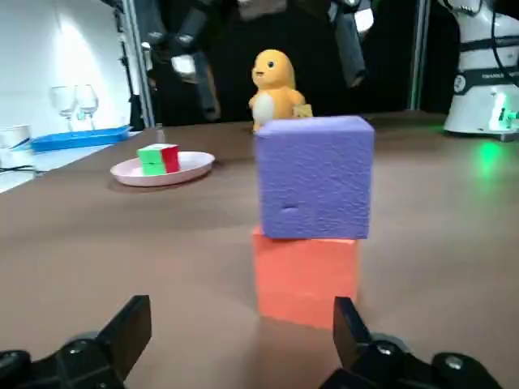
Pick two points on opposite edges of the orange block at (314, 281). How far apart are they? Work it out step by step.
Physical size ≈ 6.4 cm
Opposite edges: (254, 273), (358, 287)
Apparent size = √((358 - 254)² + (287 - 273)²) = 105 px
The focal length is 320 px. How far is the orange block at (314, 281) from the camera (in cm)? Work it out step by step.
Distance = focal length · physical size / apparent size = 320 · 6.4 / 105 = 19.5 cm
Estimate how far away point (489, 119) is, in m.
0.691
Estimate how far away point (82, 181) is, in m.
0.586
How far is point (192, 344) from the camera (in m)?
0.193
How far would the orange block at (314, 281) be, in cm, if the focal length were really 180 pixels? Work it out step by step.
Distance = focal length · physical size / apparent size = 180 · 6.4 / 105 = 11.0 cm
